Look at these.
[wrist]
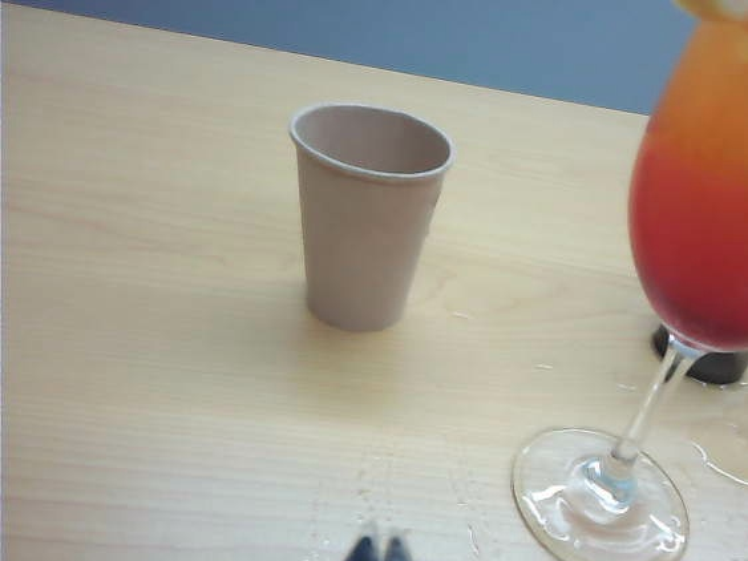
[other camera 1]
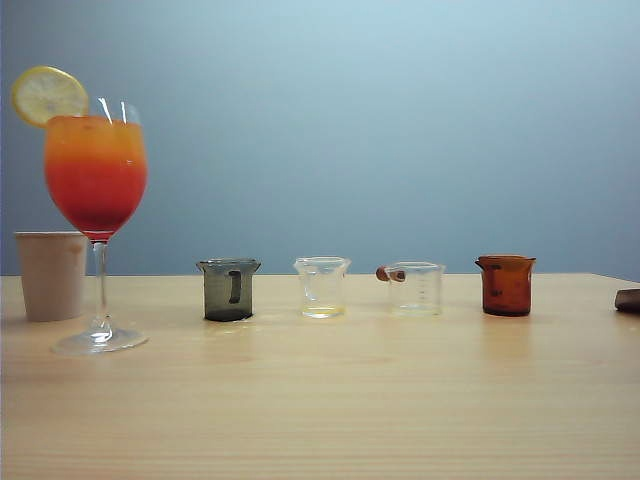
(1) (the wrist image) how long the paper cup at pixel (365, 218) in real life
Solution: around 11.1 centimeters
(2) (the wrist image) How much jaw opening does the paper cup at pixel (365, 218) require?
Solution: around 6.1 centimeters
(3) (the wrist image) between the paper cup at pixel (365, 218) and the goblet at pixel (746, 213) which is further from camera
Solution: the paper cup
